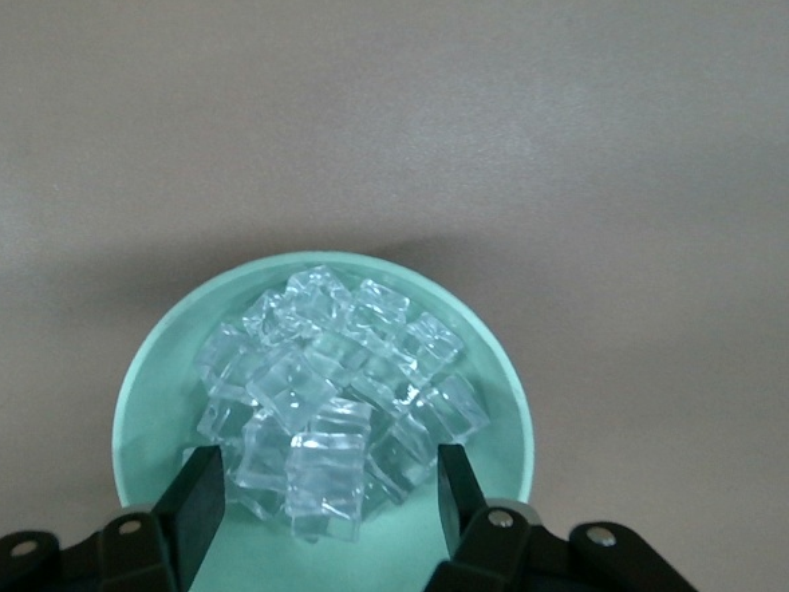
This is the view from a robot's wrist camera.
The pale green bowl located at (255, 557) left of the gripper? yes
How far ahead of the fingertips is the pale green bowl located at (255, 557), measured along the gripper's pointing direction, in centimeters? 2.2cm
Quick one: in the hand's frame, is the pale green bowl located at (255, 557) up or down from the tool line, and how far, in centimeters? down 4.7cm
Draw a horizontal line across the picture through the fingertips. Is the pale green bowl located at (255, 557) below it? yes
